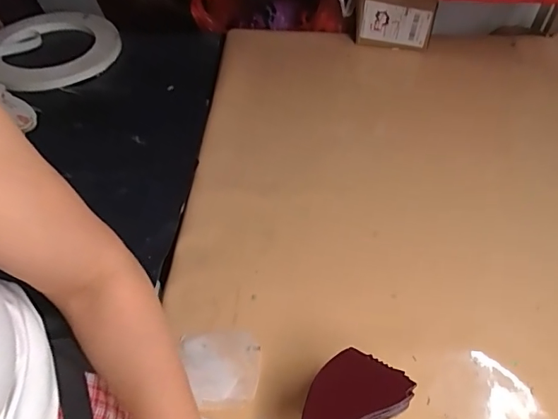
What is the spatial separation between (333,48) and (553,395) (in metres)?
0.734

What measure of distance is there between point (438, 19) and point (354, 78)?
0.325m

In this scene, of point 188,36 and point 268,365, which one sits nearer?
point 268,365

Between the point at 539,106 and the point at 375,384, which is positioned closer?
the point at 375,384

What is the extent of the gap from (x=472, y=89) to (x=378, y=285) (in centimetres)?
45.0

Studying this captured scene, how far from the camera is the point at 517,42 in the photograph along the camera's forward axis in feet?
2.814

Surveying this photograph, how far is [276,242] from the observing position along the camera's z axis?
0.622 m

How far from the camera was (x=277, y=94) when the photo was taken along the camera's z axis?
0.909m

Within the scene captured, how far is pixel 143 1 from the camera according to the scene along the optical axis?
45.16 inches

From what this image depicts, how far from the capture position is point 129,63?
91.5 centimetres

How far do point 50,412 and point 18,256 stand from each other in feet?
0.412

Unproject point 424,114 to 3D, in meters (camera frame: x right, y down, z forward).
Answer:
(0.285, -0.184, 0.805)

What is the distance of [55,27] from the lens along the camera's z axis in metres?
0.978

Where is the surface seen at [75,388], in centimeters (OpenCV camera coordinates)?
(-16.4, 14.9, 38.7)

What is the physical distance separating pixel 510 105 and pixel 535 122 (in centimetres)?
6.0

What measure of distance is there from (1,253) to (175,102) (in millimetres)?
567

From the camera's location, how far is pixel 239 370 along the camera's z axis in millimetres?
500

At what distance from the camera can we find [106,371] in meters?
0.365

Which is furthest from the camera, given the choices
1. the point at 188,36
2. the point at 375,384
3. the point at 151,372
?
the point at 188,36

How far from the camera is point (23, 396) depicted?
1.064 ft

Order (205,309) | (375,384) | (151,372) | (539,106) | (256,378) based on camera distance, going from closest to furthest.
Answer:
(151,372) → (375,384) → (256,378) → (205,309) → (539,106)

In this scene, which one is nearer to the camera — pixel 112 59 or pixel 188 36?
pixel 112 59

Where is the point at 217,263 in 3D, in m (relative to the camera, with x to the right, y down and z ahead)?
(-0.076, 0.073, 0.599)
